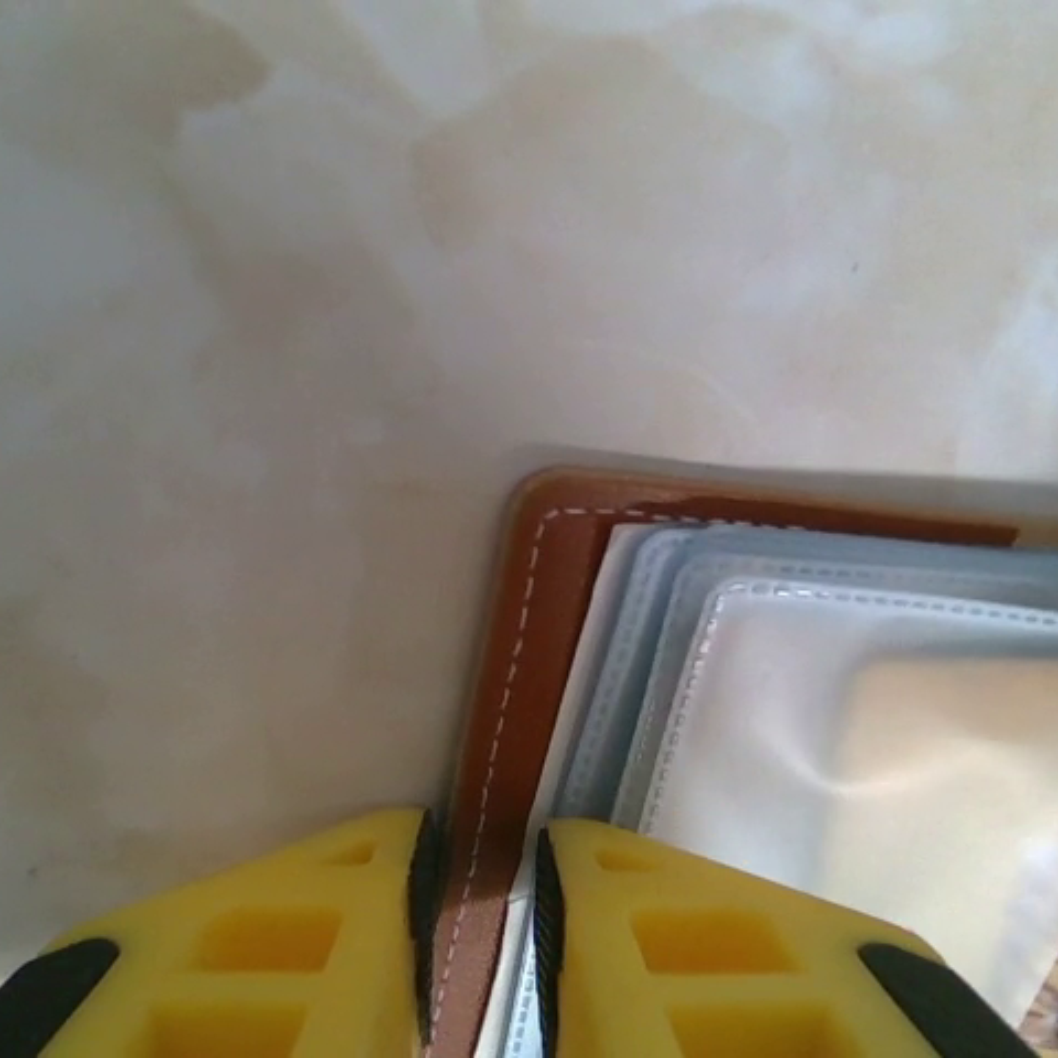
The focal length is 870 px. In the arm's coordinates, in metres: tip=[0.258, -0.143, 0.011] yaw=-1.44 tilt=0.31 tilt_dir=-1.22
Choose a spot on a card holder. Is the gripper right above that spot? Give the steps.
Card holder: pixel (501, 706)
Where the gripper would land: (488, 853)
Error right in the picture ≈ 0.000 m
Error up in the picture ≈ 0.019 m
Picture right, in the arm's axes = (cos(yaw), sin(yaw)) = (cos(-1.44), sin(-1.44)) = (0.130, -0.991)
Picture up, in the arm's axes = (-sin(yaw), cos(yaw)) = (0.991, 0.130)
Move = error right * picture right + error up * picture up = 0.000 * (0.130, -0.991) + 0.019 * (0.991, 0.130) = (0.019, 0.002) m
Target = tip + move = (0.258, -0.143) + (0.019, 0.002) = (0.277, -0.141) m
Distance to move = sqrt(0.019^2 + 0.002^2) = 0.019 m
Lined up (within 0.02 m)? 0.019 < 0.02, so yes
